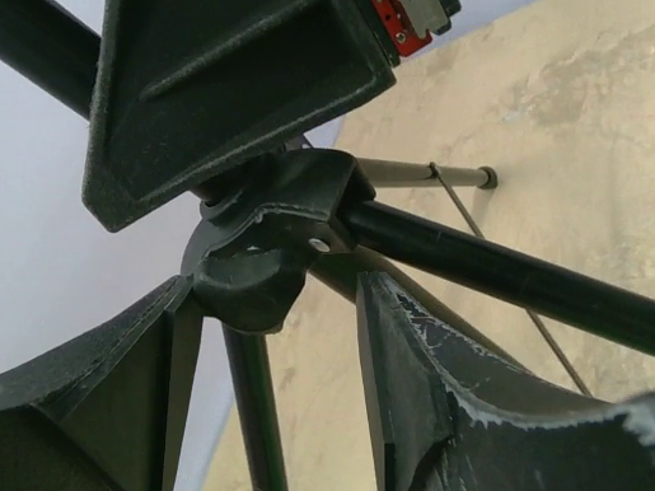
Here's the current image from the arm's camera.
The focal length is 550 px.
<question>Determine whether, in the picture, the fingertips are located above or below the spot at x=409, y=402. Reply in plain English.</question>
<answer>The fingertips appear above the spot at x=409, y=402 in the picture.</answer>
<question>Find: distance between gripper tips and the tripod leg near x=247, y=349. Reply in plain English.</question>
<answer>Distance from the claw tips to the tripod leg near x=247, y=349 is estimated at 1.9 cm.</answer>
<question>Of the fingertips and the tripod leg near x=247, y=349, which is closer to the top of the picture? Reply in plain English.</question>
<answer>The fingertips are nearer the top of the picture than the tripod leg near x=247, y=349.</answer>
